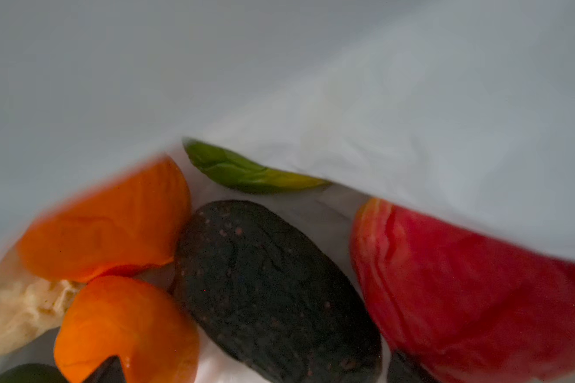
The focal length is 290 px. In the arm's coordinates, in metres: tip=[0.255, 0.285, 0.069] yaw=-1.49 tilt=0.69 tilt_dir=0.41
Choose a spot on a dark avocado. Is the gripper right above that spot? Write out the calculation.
Dark avocado: pixel (278, 303)
Going straight down, the gripper lands at: (254, 356)
Error right in the image ≈ 0.009 m
Error up in the image ≈ 0.017 m
Image right, in the arm's axes = (cos(yaw), sin(yaw)) = (cos(-1.49), sin(-1.49)) = (0.081, -0.997)
Image up, in the arm's axes = (-sin(yaw), cos(yaw)) = (0.997, 0.081)
Move = error right · image right + error up · image up = 0.009 · (0.081, -0.997) + 0.017 · (0.997, 0.081) = (0.018, -0.008) m
New position = tip + move = (0.255, 0.285) + (0.018, -0.008) = (0.273, 0.277) m
Distance to move = √(0.018² + (-0.008)²) = 0.01970 m
Lined up (within 0.02 m)? 0.01970 < 0.02, so yes
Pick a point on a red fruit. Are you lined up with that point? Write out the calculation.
Red fruit: pixel (476, 297)
Going straight down, the gripper lands at: (254, 356)
Error right in the image ≈ 0.066 m
Error up in the image ≈ 0.022 m
Image right, in the arm's axes = (cos(yaw), sin(yaw)) = (cos(-1.49), sin(-1.49)) = (0.081, -0.997)
Image up, in the arm's axes = (-sin(yaw), cos(yaw)) = (0.997, 0.081)
Move = error right · image right + error up · image up = 0.066 · (0.081, -0.997) + 0.022 · (0.997, 0.081) = (0.027, -0.064) m
New position = tip + move = (0.255, 0.285) + (0.027, -0.064) = (0.282, 0.221) m
Distance to move = √(0.027² + (-0.064)²) = 0.069 m
Lined up (within 0.02 m)? 0.069 ≥ 0.02, so no
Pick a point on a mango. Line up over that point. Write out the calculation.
Mango: pixel (246, 173)
Going straight down, the gripper lands at: (254, 356)
Error right in the image ≈ -0.009 m
Error up in the image ≈ 0.068 m
Image right, in the arm's axes = (cos(yaw), sin(yaw)) = (cos(-1.49), sin(-1.49)) = (0.081, -0.997)
Image up, in the arm's axes = (-sin(yaw), cos(yaw)) = (0.997, 0.081)
Move = error right · image right + error up · image up = -0.009 · (0.081, -0.997) + 0.068 · (0.997, 0.081) = (0.067, 0.014) m
New position = tip + move = (0.255, 0.285) + (0.067, 0.014) = (0.322, 0.299) m
Distance to move = √(0.067² + 0.014²) = 0.068 m
Lined up before the move (within 0.02 m)? 0.068 ≥ 0.02, so no
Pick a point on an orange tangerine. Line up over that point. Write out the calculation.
Orange tangerine: pixel (129, 334)
Going straight down, the gripper lands at: (254, 356)
Error right in the image ≈ -0.047 m
Error up in the image ≈ 0.005 m
Image right, in the arm's axes = (cos(yaw), sin(yaw)) = (cos(-1.49), sin(-1.49)) = (0.081, -0.997)
Image up, in the arm's axes = (-sin(yaw), cos(yaw)) = (0.997, 0.081)
Move = error right · image right + error up · image up = -0.047 · (0.081, -0.997) + 0.005 · (0.997, 0.081) = (0.001, 0.047) m
New position = tip + move = (0.255, 0.285) + (0.001, 0.047) = (0.256, 0.332) m
Distance to move = √(0.001² + 0.047²) = 0.047 m
Lined up before the move (within 0.02 m)? 0.047 ≥ 0.02, so no
